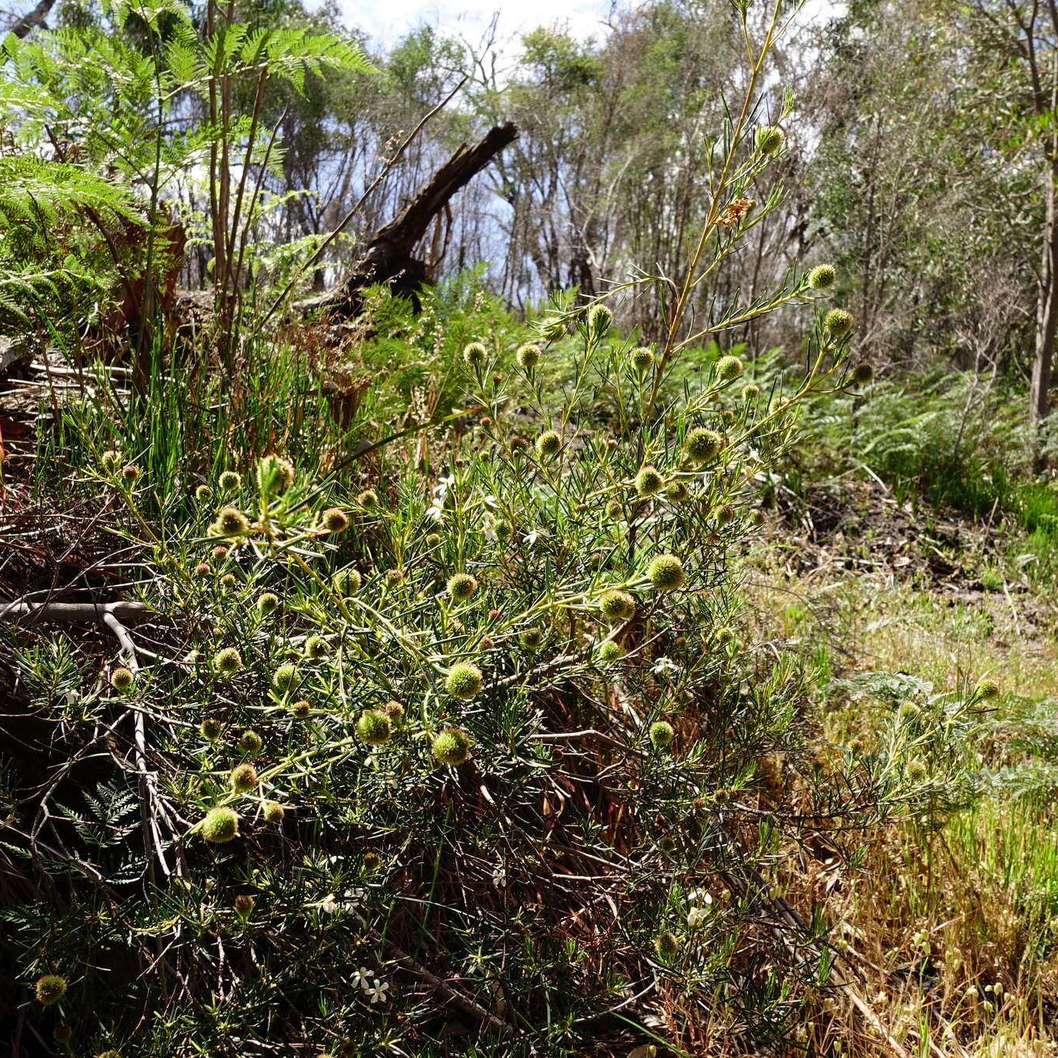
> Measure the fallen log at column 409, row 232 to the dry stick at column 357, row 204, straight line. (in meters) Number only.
1.224
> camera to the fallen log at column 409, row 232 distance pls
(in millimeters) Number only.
2505
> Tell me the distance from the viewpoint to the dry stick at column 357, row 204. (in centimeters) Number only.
131.9
